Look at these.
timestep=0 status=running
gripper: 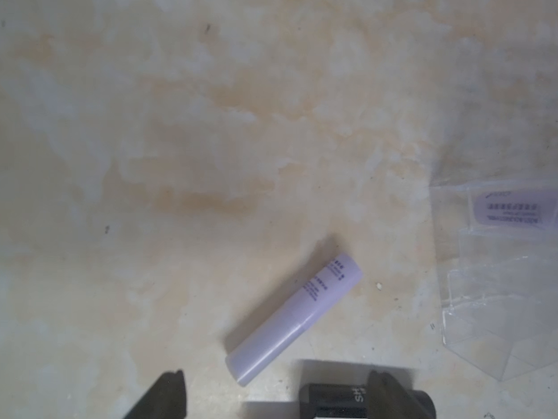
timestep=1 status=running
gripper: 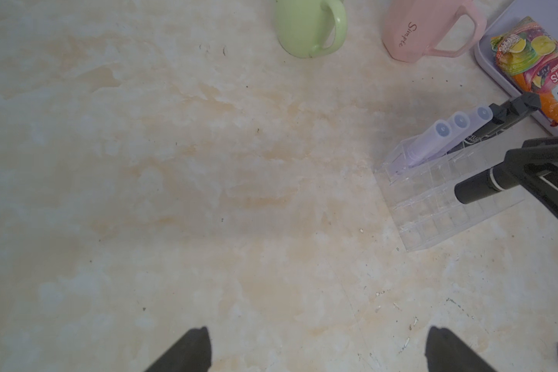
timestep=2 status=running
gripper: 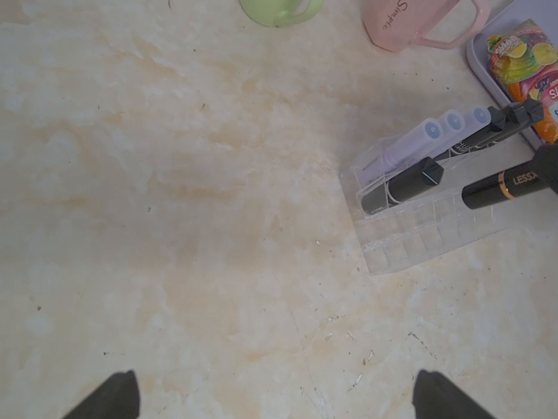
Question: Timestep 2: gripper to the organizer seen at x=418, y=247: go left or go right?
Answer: right

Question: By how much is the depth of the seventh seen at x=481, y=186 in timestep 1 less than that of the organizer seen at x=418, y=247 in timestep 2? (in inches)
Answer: 3.5 inches

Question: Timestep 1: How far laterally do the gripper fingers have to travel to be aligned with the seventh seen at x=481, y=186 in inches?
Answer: right: 5.4 inches

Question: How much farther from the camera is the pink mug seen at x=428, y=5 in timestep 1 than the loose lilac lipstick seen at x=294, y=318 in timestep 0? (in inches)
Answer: 4.9 inches

